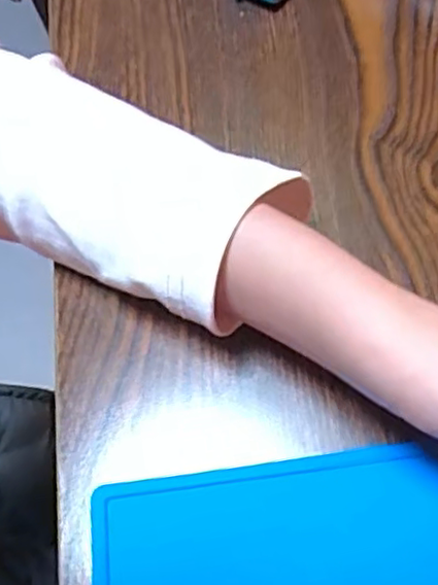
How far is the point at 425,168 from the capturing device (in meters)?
0.30

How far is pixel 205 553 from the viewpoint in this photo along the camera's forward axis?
241 mm

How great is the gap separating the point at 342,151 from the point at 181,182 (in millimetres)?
81

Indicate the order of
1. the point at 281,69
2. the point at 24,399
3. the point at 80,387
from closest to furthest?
1. the point at 80,387
2. the point at 281,69
3. the point at 24,399

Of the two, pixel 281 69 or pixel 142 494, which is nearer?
pixel 142 494

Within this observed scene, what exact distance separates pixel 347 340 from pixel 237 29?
0.22 meters

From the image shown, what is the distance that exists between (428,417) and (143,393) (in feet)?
0.41

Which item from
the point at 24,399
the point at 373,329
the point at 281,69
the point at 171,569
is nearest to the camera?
the point at 373,329

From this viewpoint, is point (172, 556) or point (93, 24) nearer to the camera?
point (172, 556)

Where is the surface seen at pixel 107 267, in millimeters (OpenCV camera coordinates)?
(-40, -8, 256)

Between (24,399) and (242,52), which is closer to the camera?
(242,52)

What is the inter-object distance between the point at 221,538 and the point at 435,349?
4.52 inches

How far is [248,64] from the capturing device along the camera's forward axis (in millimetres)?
342

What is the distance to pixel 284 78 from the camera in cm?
33.3

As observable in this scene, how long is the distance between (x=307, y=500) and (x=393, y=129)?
0.581ft

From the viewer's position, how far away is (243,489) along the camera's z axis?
0.800 feet

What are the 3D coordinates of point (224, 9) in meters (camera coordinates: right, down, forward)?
(0.006, -0.142, 0.362)

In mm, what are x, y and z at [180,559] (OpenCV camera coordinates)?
(-14, 102, 241)

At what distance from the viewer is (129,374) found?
0.897 feet

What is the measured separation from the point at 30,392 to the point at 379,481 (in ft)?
1.12

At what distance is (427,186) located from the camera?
29.6 centimetres

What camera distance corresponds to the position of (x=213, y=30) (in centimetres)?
35.7

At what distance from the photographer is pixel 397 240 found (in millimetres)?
287
